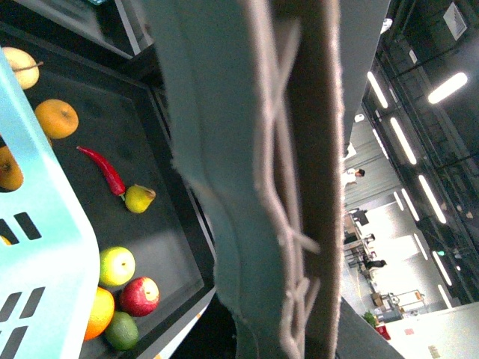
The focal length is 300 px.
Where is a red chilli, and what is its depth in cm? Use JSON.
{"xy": [117, 186], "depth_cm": 69.8}
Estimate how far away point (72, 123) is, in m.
0.601
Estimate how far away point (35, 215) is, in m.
0.206
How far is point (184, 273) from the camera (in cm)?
83.0
